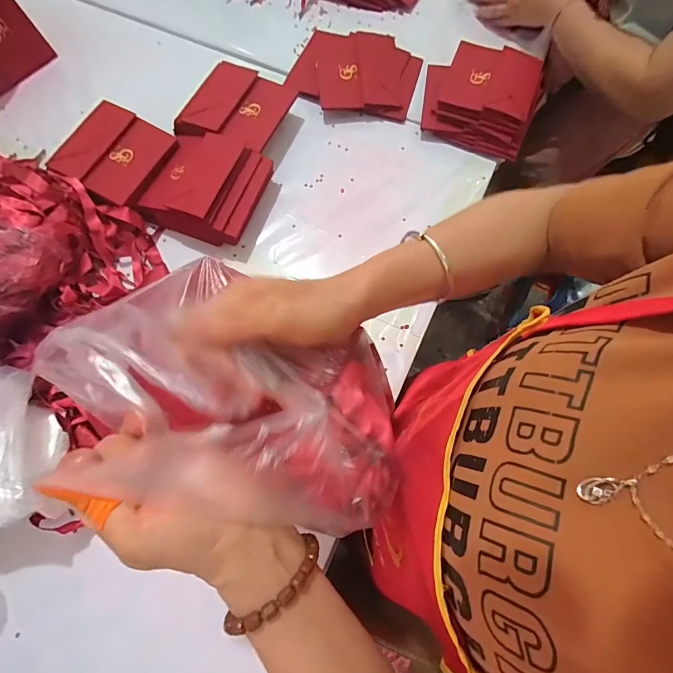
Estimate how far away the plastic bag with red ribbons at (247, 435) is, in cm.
22.7
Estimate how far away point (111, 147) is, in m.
0.558
